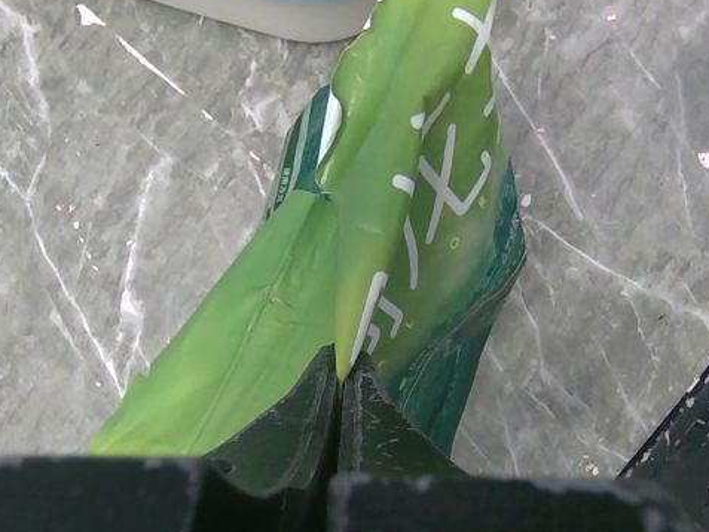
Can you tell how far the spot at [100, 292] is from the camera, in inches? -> 13.3 in.
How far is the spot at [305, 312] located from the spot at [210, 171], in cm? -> Close to 20.3 cm.
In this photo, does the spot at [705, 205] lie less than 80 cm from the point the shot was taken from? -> yes
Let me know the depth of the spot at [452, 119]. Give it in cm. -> Roughly 15.8 cm from the viewpoint.
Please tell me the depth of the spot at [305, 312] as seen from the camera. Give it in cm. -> The spot at [305, 312] sits about 17.3 cm away.
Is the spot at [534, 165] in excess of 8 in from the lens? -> yes
